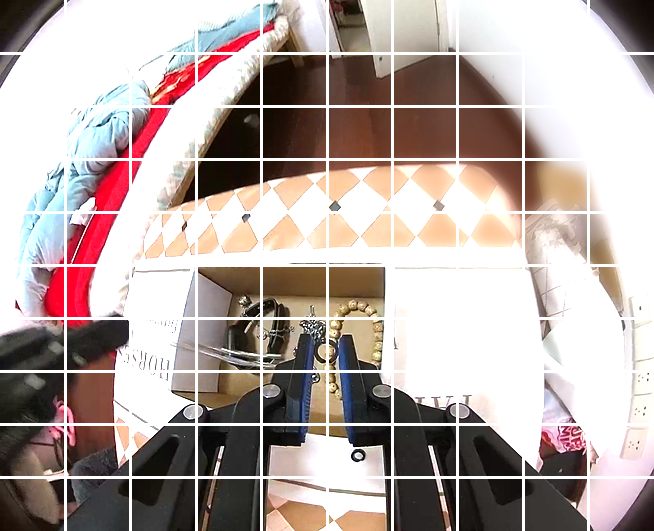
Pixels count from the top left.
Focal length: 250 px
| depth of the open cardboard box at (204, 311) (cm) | 23.2 |
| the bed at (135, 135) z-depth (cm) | 51.6 |
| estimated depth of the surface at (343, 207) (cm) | 28.7 |
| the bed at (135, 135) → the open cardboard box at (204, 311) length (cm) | 71.9 |
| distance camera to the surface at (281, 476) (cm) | 19.0 |
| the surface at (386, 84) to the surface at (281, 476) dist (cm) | 167.5 |
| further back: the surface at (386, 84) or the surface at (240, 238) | surface at (386, 84) |
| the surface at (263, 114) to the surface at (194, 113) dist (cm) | 86.9 |
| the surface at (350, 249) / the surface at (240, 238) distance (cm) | 14.4 |
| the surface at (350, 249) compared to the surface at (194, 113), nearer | surface at (350, 249) |
